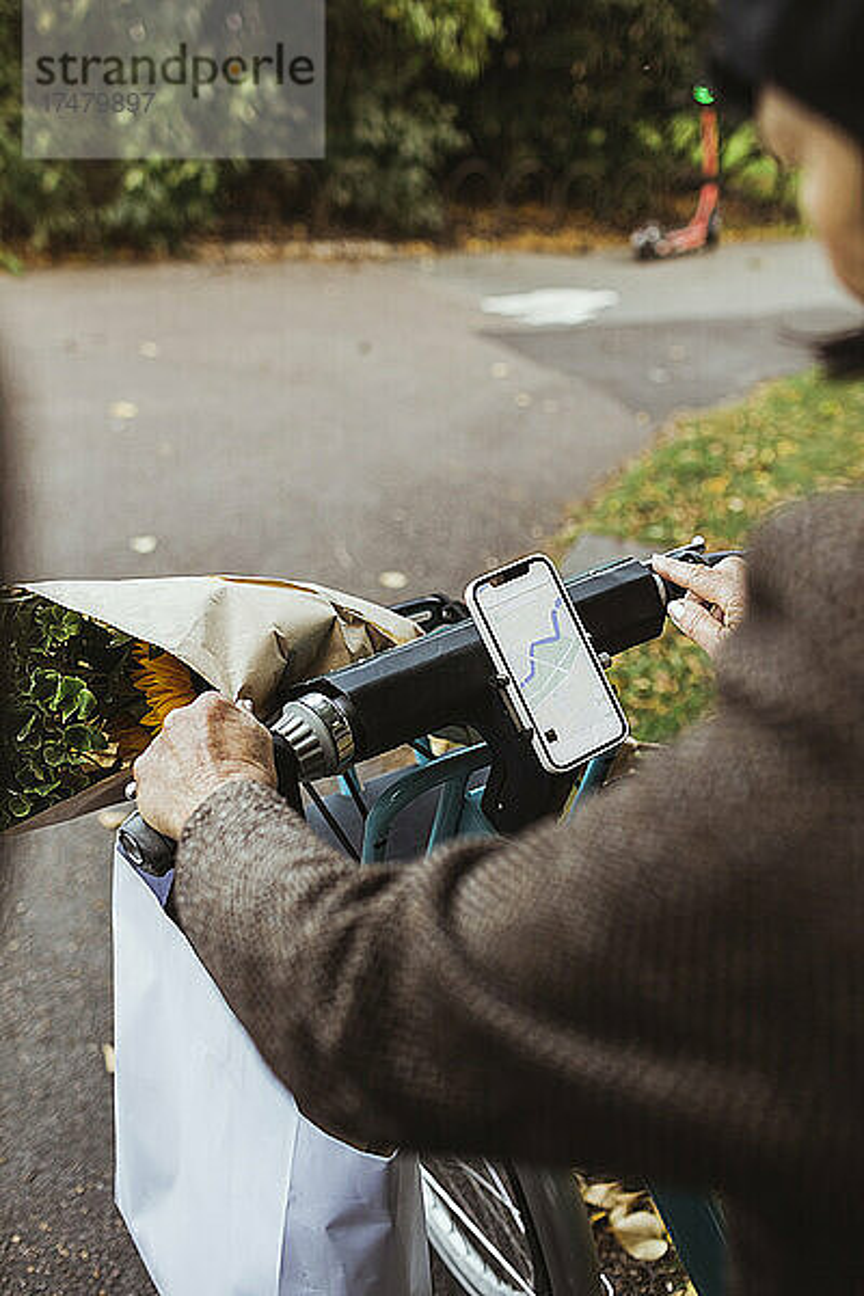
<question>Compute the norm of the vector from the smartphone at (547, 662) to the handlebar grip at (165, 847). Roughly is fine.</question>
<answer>Approximately 0.3 m.</answer>
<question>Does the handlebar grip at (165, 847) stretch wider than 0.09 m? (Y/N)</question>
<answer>N</answer>
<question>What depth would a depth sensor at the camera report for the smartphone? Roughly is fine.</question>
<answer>1.4 m or so.</answer>
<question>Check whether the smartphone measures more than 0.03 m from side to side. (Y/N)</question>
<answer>Y</answer>
